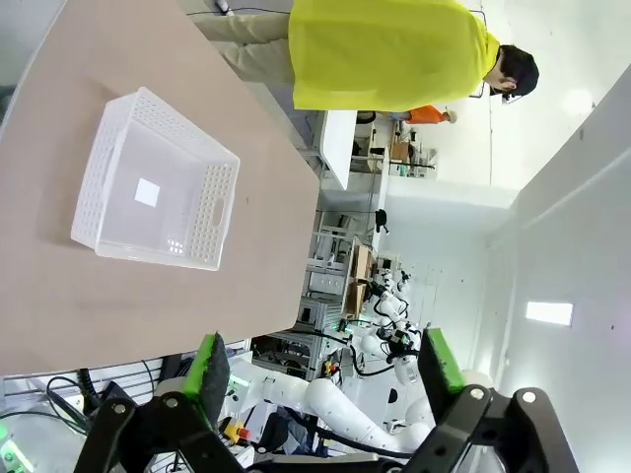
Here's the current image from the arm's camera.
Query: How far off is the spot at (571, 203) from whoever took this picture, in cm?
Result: 249.3 cm, roughly.
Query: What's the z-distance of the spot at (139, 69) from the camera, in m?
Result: Estimated at 0.445 m.
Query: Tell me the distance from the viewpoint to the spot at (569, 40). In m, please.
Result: Depth: 2.819 m.
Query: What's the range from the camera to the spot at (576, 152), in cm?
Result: It's about 240.7 cm away.
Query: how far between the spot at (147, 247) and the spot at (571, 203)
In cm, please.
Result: The distance is about 316.2 cm.
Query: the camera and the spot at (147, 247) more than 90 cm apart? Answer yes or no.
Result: No
